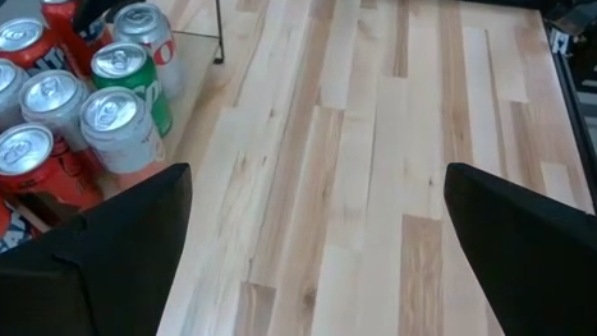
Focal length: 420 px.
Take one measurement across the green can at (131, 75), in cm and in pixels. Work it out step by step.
Real span ~ 9.7 cm
Endpoints: (98, 51), (168, 103)
Apparent span = sqrt((168 - 98)**2 + (103 - 51)**2) = 87 px
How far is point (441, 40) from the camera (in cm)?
69.0
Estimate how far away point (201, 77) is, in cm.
57.9
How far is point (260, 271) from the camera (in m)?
0.456
